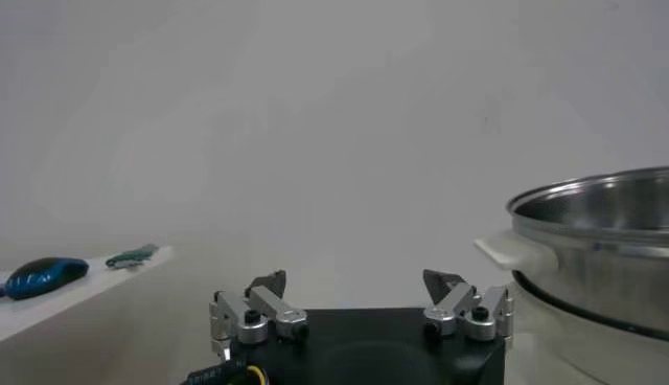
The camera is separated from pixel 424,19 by 0.581 meters.
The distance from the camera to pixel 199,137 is 0.632 meters.
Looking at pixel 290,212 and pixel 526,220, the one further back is pixel 290,212.
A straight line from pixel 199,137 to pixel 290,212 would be 0.218 meters long.
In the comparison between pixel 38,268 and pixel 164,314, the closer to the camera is pixel 38,268.
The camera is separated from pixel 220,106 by 0.622 meters.
